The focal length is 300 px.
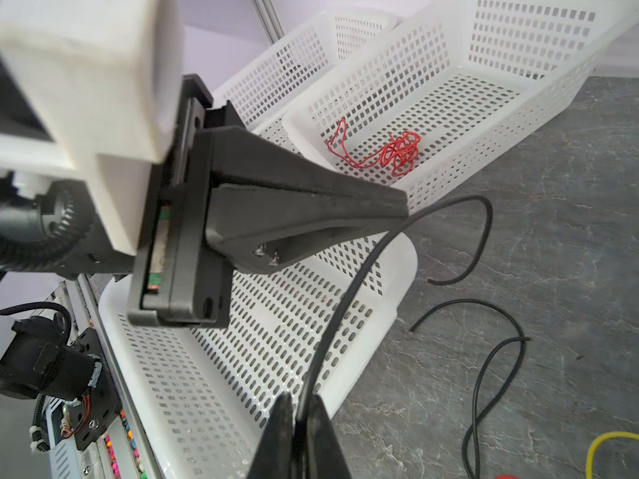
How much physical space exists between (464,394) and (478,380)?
1.7cm

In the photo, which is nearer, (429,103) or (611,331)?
(611,331)

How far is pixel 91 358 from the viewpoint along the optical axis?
0.45 meters

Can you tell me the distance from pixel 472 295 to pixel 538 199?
134 millimetres

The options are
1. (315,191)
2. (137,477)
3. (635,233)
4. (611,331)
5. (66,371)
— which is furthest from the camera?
(66,371)

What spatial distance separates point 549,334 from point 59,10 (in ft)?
1.19

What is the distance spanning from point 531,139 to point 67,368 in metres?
0.69

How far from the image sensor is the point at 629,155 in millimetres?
354

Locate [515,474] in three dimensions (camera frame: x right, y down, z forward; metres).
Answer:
(0.149, 0.169, 0.247)

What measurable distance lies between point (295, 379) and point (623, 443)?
26.5 cm

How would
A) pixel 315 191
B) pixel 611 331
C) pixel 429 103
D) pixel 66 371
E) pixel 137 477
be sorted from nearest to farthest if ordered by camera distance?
pixel 315 191 < pixel 611 331 < pixel 137 477 < pixel 66 371 < pixel 429 103

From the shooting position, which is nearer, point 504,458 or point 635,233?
point 504,458

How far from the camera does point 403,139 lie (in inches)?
18.68

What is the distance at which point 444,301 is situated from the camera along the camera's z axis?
1.104ft

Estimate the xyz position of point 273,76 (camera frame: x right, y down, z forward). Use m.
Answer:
(-0.106, -0.346, 0.685)

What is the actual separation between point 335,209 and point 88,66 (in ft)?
0.29

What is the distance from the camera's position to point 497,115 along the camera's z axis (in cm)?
30.9

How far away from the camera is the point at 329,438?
2.68 inches

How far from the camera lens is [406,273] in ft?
0.83

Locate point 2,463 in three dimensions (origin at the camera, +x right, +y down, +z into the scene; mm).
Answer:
(-486, 322, 432)

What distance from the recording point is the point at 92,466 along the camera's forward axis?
1.233 ft

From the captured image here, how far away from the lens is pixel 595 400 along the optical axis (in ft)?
0.84
